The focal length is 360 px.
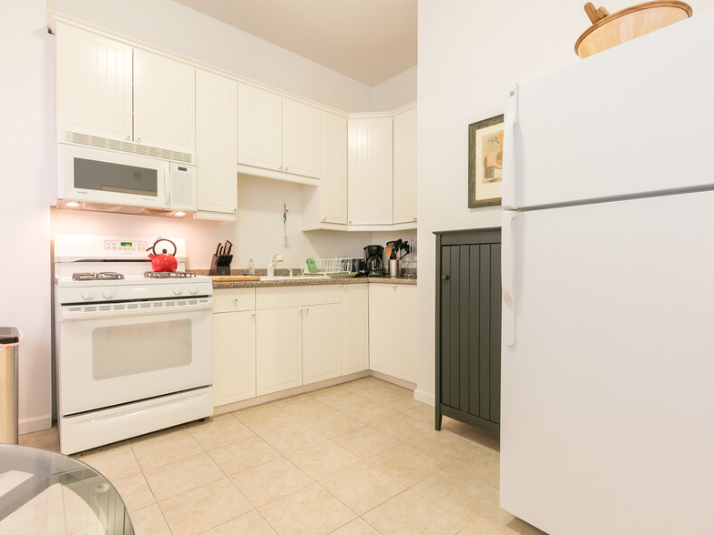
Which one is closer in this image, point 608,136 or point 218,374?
point 608,136

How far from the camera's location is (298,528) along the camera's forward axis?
1444 millimetres

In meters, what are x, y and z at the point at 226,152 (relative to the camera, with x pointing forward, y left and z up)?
(2.85, 1.04, 0.91)

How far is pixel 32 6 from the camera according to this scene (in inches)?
90.1

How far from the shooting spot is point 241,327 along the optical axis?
2.59m

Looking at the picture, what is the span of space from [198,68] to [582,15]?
99.1 inches

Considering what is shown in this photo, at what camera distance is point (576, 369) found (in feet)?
4.10

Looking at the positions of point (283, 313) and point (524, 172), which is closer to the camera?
point (524, 172)

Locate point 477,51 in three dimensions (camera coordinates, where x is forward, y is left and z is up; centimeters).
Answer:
(249, -82, 147)

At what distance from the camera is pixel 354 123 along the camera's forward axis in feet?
12.0

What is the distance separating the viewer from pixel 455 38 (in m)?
2.62

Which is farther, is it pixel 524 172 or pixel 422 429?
pixel 422 429

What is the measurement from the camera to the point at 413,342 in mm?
3004

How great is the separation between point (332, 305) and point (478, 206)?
4.66 ft

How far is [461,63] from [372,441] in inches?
103

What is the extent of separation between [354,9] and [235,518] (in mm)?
3611

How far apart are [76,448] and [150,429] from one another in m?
0.36

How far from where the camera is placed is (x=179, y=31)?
296 centimetres

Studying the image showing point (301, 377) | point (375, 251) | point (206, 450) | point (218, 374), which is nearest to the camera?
point (206, 450)

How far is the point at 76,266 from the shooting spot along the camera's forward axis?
7.95ft

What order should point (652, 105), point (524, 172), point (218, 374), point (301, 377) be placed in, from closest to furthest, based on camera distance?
point (652, 105) → point (524, 172) → point (218, 374) → point (301, 377)

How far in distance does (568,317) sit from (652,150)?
0.57 metres

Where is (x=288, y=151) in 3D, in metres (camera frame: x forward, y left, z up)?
(3.25, 0.62, 1.04)
